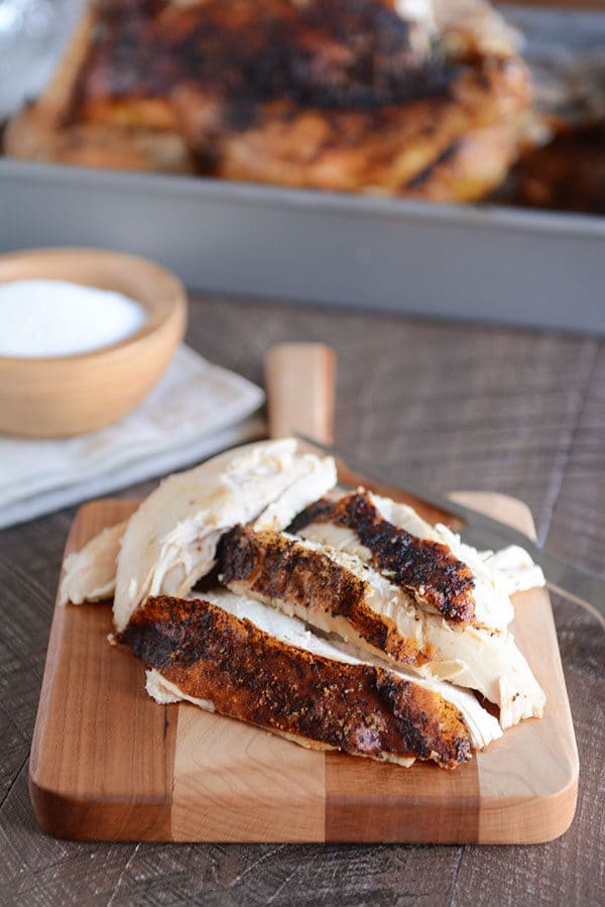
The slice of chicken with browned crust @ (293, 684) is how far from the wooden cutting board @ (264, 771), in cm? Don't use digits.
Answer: three centimetres
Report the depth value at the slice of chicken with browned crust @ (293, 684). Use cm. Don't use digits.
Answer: fifty-five centimetres
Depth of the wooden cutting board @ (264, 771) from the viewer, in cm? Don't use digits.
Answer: fifty-four centimetres
